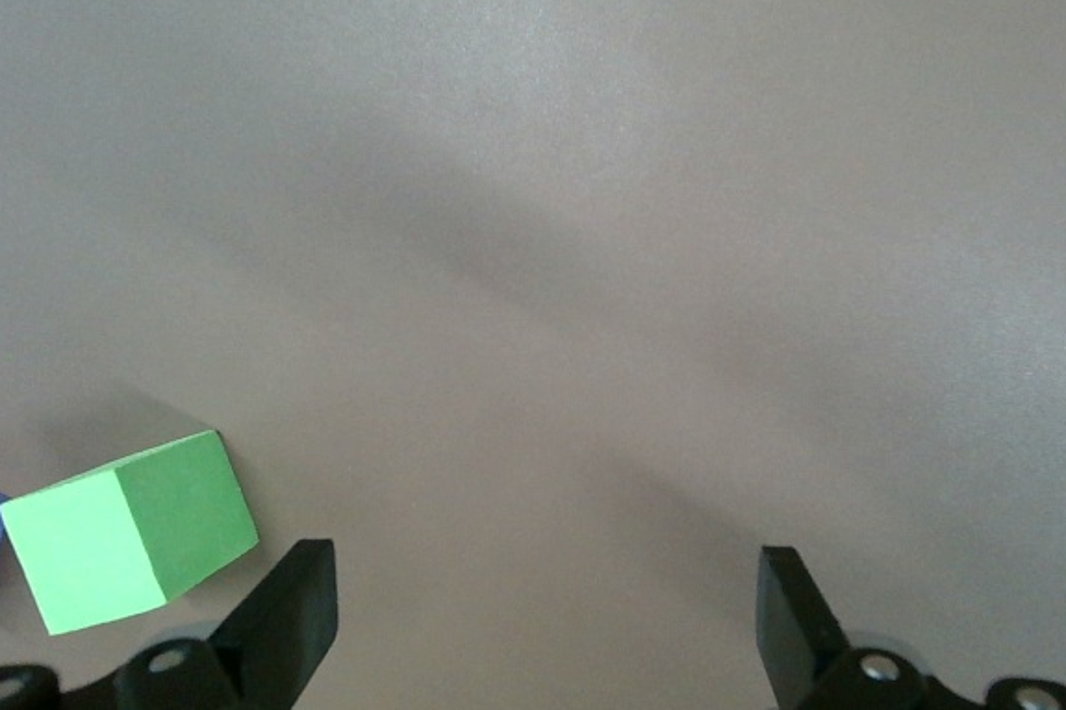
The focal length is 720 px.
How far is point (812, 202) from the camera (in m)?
0.281
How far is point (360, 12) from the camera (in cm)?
29.6
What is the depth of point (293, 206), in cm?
31.4
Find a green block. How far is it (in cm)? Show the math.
Location: (119, 538)
Endpoints: (107, 466), (159, 605)
Size in pixels = √((159 − 107)² + (605 − 466)²) = 148 px
Real size ≈ 6.0 cm
Depth = focal length × real size ÷ size in pixels = 720 × 6.0 ÷ 148 = 29.2 cm
